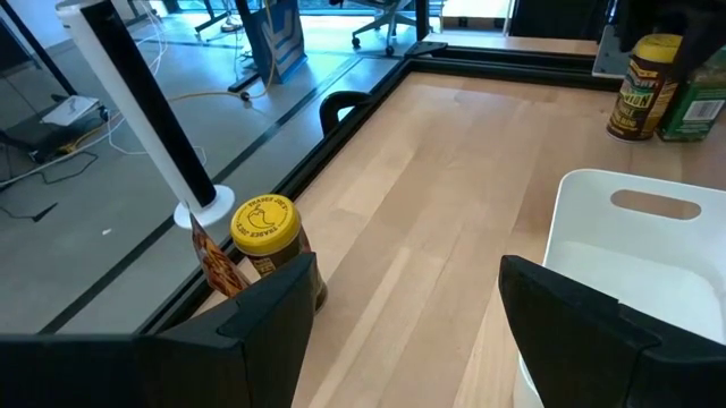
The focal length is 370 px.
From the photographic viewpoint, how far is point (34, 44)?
9.051 feet

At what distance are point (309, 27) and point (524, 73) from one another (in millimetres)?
3348

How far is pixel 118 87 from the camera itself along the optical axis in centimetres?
121.4

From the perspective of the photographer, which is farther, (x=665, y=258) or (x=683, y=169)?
(x=683, y=169)

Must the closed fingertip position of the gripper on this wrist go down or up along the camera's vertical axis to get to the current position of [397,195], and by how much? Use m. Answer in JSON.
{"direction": "up", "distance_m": 0.033}

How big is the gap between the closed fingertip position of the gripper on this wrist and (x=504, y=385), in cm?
20.8

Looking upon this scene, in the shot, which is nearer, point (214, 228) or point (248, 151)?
point (214, 228)

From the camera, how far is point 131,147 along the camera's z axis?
2310 mm

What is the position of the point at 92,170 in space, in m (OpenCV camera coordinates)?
(-1.646, -0.223, 2.184)

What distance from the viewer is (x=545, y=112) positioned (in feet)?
1.64

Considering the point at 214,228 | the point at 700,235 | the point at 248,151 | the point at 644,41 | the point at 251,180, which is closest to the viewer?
the point at 700,235

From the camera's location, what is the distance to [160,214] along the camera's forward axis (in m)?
1.79

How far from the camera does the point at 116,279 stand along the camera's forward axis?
1.53m

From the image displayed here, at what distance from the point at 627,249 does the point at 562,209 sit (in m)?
0.07

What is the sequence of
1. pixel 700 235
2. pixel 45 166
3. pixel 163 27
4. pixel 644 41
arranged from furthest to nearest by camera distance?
pixel 163 27
pixel 45 166
pixel 644 41
pixel 700 235

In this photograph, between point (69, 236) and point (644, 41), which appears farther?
point (69, 236)

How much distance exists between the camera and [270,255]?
0.26m

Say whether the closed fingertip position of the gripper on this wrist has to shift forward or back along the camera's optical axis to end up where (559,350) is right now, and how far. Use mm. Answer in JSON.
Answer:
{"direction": "back", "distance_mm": 33}

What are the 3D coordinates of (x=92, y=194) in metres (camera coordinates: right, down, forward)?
(-1.511, -0.073, 2.006)

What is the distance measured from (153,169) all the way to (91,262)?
26.16 inches

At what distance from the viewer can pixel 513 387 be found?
0.854 feet

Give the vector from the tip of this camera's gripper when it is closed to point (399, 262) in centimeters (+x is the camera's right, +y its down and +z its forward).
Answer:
(2.2, 3.4, 24.4)

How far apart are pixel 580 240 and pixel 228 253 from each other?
1.104 feet

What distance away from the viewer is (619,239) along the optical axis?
1.036 ft

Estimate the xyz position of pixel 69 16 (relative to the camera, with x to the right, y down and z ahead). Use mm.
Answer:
(-843, -544, 1034)

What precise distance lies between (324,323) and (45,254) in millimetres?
2024

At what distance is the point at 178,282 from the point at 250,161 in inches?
31.56
